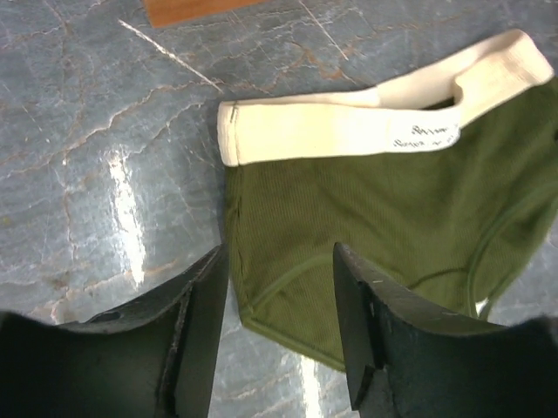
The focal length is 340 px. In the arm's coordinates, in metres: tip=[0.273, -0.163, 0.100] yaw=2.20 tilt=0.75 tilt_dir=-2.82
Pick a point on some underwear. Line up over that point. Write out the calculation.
Underwear: pixel (375, 210)
Going straight down, the gripper lands at: (246, 216)
Offset right in the picture ≈ 0.100 m
Offset up in the picture ≈ -0.001 m
Picture right, in the arm's axes = (cos(yaw), sin(yaw)) = (cos(2.20), sin(2.20)) = (-0.589, 0.808)
Picture up, in the arm's axes = (-sin(yaw), cos(yaw)) = (-0.808, -0.589)
Move = offset right × picture right + offset up × picture up = 0.100 × (-0.589, 0.808) + (-0.001) × (-0.808, -0.589) = (-0.058, 0.081) m
Goal = tip + move = (0.273, -0.163) + (-0.058, 0.081) = (0.215, -0.082) m
Distance to move = √((-0.058)² + 0.081²) = 0.100 m
Lined up before moving (within 0.02 m)? 0.100 ≥ 0.02, so no
